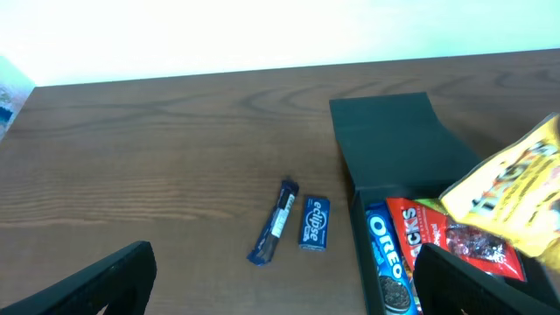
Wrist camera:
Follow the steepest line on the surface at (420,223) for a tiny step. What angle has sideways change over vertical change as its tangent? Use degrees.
74
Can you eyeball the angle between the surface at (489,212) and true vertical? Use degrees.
60
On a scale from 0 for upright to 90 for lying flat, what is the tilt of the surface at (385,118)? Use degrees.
86
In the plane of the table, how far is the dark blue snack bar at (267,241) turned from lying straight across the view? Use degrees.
66
